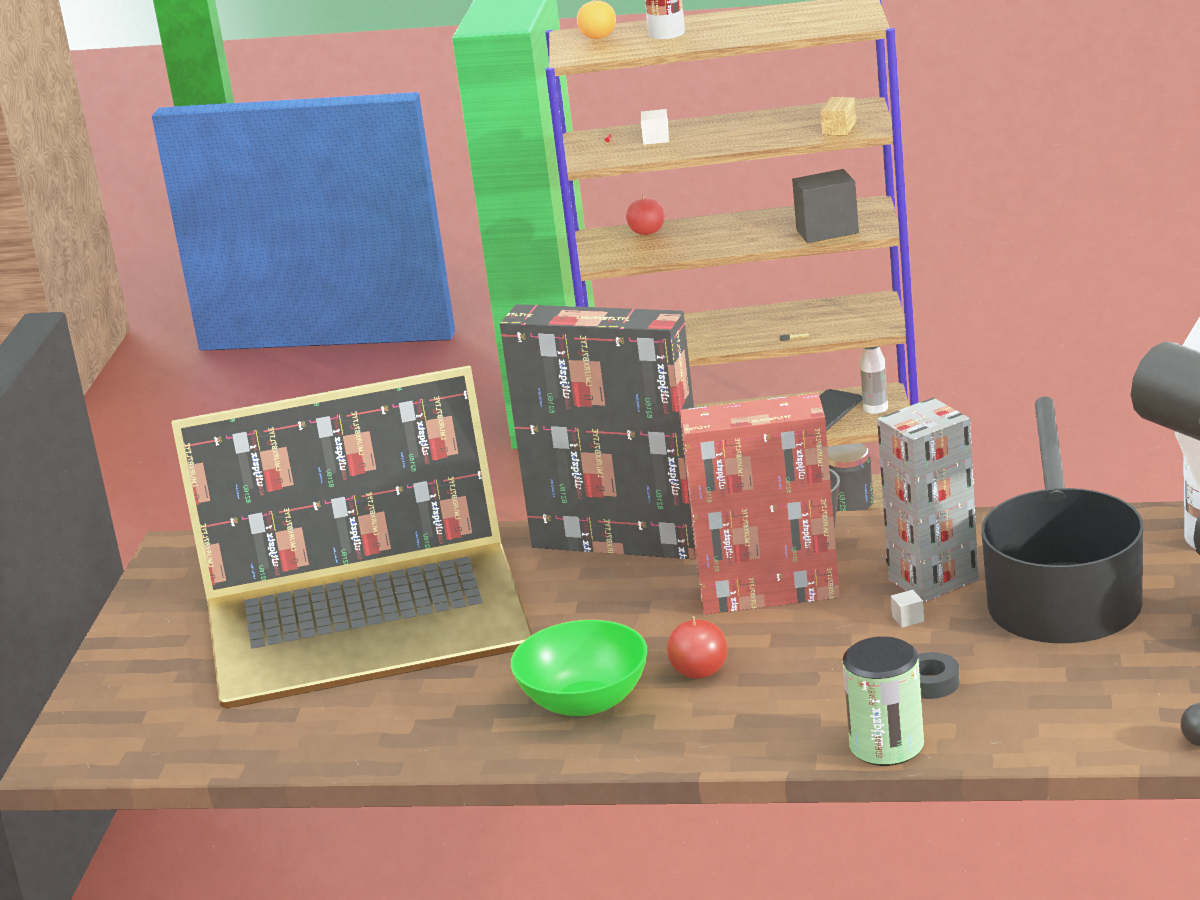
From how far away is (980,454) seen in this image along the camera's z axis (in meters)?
4.775

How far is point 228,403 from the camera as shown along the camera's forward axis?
5335 millimetres

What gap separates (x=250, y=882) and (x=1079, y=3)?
13.181 ft

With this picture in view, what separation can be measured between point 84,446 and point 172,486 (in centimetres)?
106.0

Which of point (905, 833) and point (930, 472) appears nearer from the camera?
point (930, 472)

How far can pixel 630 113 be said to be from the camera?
6.588 metres

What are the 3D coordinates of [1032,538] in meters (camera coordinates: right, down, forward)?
(0.476, 0.097, 2.868)

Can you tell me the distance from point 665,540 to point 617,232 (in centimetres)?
155.2

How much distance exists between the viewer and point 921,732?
8.491ft

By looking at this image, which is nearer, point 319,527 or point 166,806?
point 166,806

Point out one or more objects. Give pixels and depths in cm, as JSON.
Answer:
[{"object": "cube", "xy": [907, 608], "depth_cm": 280.0}, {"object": "laptop", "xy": [347, 537], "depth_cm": 302.3}]

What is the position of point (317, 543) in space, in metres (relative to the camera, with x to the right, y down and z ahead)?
(-0.327, 0.108, 3.018)

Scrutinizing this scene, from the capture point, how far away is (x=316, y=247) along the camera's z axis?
5.425 m

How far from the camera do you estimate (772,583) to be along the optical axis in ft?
9.396

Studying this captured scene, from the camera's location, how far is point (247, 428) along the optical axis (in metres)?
2.979

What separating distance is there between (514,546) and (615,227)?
1511 millimetres

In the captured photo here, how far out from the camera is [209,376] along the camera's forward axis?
17.922ft

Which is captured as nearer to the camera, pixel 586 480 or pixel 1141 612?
pixel 1141 612
